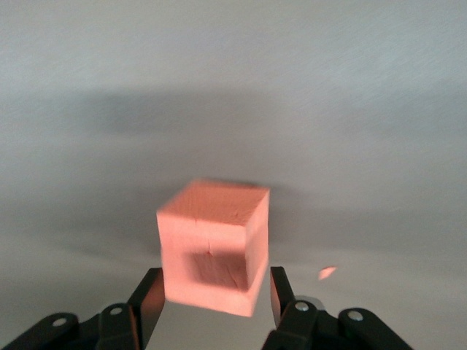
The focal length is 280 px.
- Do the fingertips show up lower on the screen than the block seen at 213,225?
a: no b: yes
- b
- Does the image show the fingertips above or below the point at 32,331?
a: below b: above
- b
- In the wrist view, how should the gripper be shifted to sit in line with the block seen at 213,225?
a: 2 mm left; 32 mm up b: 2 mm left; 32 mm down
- a
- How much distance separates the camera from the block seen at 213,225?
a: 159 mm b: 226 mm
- a
